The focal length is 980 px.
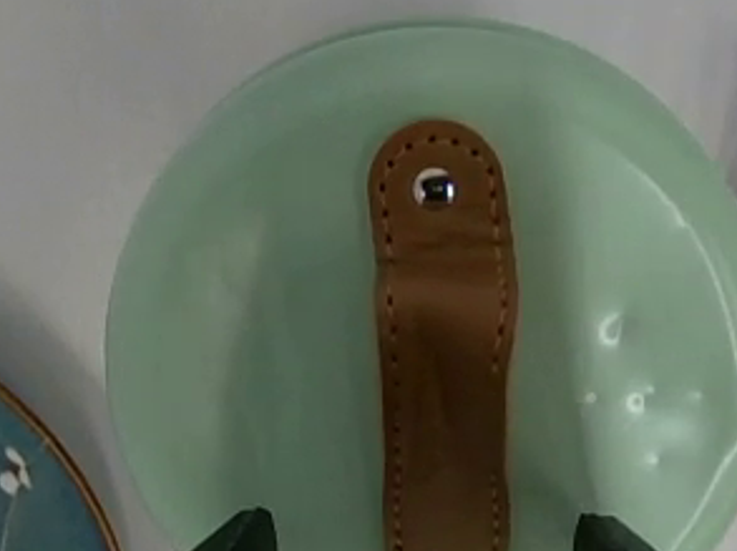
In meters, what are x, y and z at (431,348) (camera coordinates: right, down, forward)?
(0.009, 0.011, 0.146)

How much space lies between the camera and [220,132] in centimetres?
15.5

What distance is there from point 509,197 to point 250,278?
4.1cm

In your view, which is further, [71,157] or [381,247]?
[71,157]

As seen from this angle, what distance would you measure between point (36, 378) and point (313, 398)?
0.189m

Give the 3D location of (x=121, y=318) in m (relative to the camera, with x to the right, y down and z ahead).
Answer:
(-0.039, 0.007, 0.159)

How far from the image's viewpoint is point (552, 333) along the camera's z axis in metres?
0.151

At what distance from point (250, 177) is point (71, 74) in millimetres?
172

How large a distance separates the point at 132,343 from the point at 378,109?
5.3 centimetres

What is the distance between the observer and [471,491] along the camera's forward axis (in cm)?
14.6

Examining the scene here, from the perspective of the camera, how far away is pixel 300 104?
15.1 cm

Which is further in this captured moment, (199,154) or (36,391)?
(36,391)

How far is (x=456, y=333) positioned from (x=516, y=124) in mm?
32

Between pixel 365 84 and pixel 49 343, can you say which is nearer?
pixel 365 84

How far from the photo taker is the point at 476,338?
14.5 cm

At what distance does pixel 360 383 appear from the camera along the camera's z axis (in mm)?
153

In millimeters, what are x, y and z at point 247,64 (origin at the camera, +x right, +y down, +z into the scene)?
(-35, -61, 302)

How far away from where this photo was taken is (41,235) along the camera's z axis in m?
0.311

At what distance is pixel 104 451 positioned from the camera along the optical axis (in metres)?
0.318

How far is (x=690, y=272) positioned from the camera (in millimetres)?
150

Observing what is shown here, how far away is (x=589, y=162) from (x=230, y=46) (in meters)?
0.176
